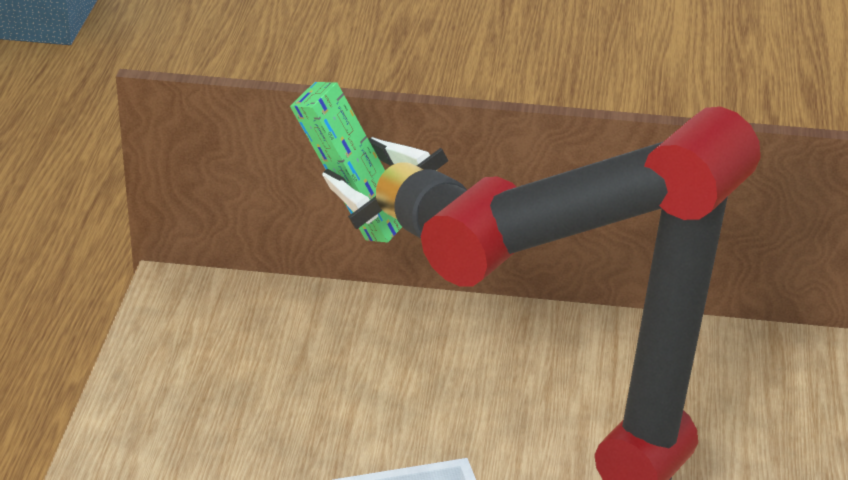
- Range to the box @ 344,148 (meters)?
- 2.02 meters
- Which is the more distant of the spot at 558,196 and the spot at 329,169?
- The spot at 329,169
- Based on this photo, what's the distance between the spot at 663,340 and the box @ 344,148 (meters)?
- 0.42 meters
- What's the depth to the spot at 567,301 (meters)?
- 2.47 meters
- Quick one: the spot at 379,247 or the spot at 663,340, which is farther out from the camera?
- The spot at 379,247
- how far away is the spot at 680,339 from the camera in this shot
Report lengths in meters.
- 1.86 meters
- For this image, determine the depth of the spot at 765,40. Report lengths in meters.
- 4.91 meters
